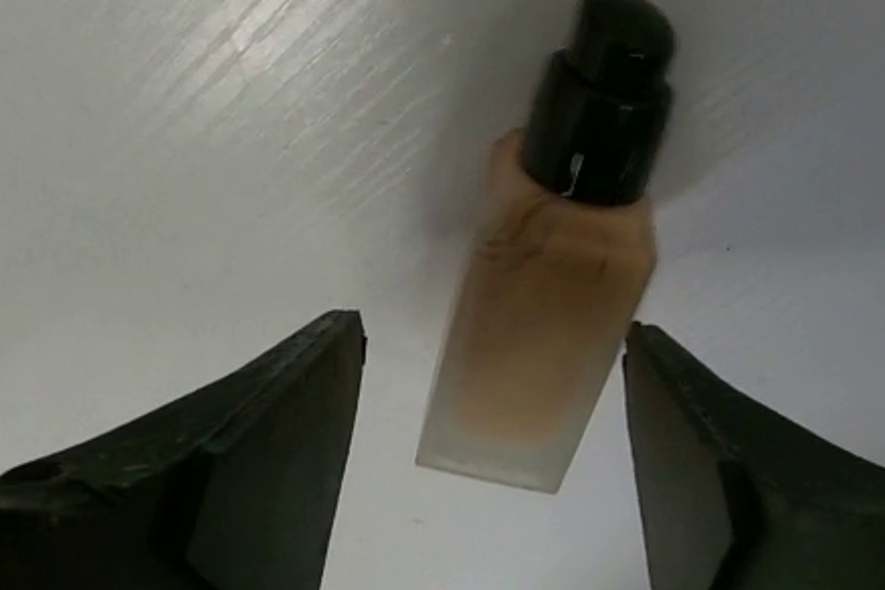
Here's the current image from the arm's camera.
For alignment with the bottle, would you move the gripper left or right?
right
